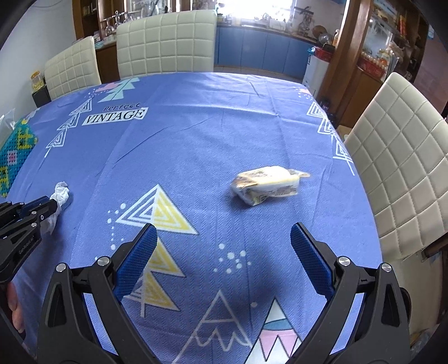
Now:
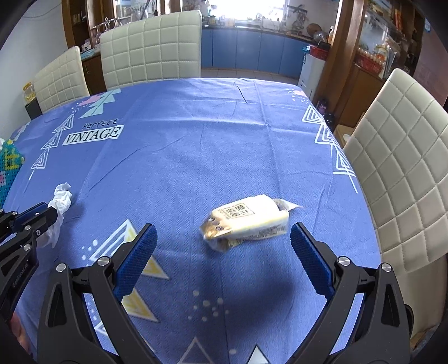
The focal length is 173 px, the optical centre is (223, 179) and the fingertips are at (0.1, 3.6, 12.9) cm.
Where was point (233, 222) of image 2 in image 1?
[257, 179]
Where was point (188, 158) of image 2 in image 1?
[211, 136]
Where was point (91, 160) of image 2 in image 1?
[116, 137]
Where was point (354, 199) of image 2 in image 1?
[352, 180]
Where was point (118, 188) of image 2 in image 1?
[147, 159]
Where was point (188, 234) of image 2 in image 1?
[215, 196]
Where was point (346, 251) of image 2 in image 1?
[346, 220]
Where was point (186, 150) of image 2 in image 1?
[209, 130]
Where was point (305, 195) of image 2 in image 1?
[310, 171]
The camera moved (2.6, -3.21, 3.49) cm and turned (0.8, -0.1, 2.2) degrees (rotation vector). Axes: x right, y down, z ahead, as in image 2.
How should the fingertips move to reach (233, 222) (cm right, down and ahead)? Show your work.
Same point in image 1: (257, 179)
Lens distortion: small
Corrected for the turn = (257, 179) rotated by (-0.8, 0.1, -2.2) degrees = (257, 180)
Disparity in y = 180 - 222 = -42 px
Pixels from centre = 180 - 179 = 1 px
Depth = (focal length · move down - pixels from centre · move ahead) / disparity = (173 · (-3.21) - 1 · 3.49) / (-42) = (-555.33 - 3.49) / (-42) = -558.82 / (-42) = 13.3 cm
Right of the camera = (x - centre x) · depth / focal length = (233 - 223) · 13.3 / 173 = 0.8 cm
Down from the camera = (y - centre y) · depth / focal length = (222 - 179) · 13.3 / 173 = 3.3 cm
Offset = (right, down, depth) - fingertips = (0.8, 3.3, 13.3) - (0.1, 3.6, 12.9) = (0.7, -0.3, 0.4) cm
Between the fingers? yes
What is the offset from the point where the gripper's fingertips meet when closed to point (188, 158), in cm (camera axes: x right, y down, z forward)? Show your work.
Same point in image 1: (211, 136)
Lens distortion: small
Corrected for the turn = (211, 136) rotated by (-0.8, 0.1, -2.2) degrees = (210, 139)
Disparity in x = 210 - 188 = 22 px
Pixels from centre = 210 - 223 = -13 px
Depth = (focal length · move right - pixels from centre · move ahead) / disparity = (173 · 2.6 - (-13) · 3.49) / 22 = (449.8 - (-45.37)) / 22 = 495.17 / 22 = 22.5 cm
Right of the camera ≈ -4.7 cm
Down from the camera ≈ -2.8 cm
Offset = (right, down, depth) - fingertips = (-4.7, -2.8, 22.5) - (0.1, 3.6, 12.9) = (-4.8, -6.4, 9.6) cm
Between the fingers? no
